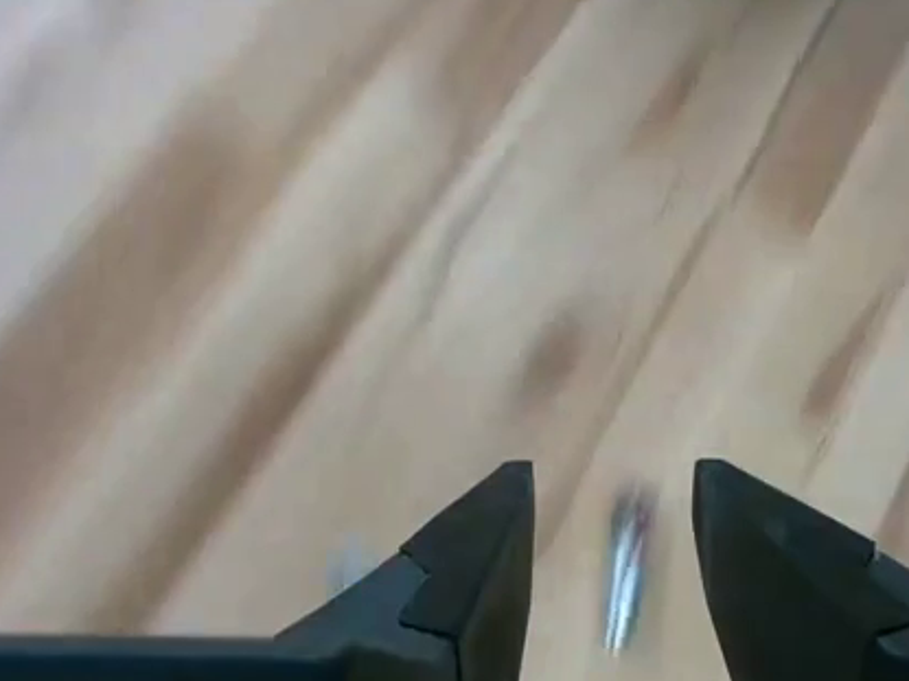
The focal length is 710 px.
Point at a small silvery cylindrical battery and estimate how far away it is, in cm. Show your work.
Position in the image: (625, 579)
Opposite edges: (619, 652), (634, 486)
Apparent size = sqrt((634 - 619)^2 + (652 - 486)^2) = 167 px
Actual size ≈ 6.1 cm
Distance = focal length * actual size / apparent size = 710 * 6.1 / 167 = 25.9 cm
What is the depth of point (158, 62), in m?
0.236
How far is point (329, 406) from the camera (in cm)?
24.0
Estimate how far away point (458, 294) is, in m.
0.257
